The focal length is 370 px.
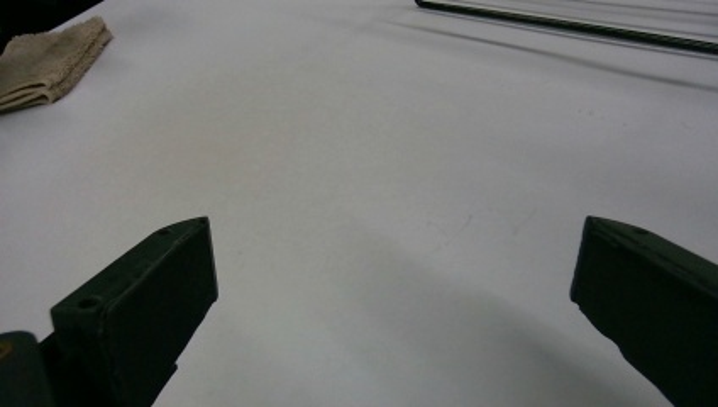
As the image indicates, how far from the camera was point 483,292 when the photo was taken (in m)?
0.135

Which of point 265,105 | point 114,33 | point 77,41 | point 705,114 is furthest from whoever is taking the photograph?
point 114,33

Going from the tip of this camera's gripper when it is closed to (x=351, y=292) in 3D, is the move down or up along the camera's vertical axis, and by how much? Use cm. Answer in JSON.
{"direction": "down", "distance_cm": 3.0}

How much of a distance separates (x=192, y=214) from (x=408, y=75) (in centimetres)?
15.1

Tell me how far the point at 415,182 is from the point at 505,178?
0.040m

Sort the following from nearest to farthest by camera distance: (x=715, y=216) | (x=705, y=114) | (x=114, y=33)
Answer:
(x=715, y=216) < (x=705, y=114) < (x=114, y=33)

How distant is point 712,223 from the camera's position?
0.129m

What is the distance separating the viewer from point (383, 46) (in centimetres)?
25.4

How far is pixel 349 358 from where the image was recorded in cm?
13.4

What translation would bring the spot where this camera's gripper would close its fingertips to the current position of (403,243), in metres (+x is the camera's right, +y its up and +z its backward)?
(0.010, -0.011, -0.044)

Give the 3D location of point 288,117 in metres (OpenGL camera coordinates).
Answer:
(-0.044, 0.054, -0.232)

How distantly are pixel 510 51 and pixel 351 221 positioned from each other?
14.2 cm

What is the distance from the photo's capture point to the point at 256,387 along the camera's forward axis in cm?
13.6

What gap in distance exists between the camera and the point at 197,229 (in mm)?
81

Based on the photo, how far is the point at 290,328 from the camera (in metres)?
0.146

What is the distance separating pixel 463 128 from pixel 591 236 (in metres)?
0.116

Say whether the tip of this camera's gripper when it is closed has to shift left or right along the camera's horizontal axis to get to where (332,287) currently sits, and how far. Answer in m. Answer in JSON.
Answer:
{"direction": "left", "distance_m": 0.019}

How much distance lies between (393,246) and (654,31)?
18.3cm

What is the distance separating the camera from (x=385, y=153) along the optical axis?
0.192m

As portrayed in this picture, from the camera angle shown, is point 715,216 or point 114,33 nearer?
point 715,216

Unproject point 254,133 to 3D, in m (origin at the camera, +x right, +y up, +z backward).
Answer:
(-0.065, 0.044, -0.232)

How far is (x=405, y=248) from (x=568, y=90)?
0.389 feet

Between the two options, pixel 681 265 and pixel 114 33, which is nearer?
pixel 681 265

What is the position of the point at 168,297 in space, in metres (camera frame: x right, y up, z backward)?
(-0.036, -0.018, -0.070)

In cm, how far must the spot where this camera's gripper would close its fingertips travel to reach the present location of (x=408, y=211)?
5.5

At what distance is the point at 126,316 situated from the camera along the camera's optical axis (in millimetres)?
59

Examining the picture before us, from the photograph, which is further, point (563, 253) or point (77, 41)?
point (77, 41)
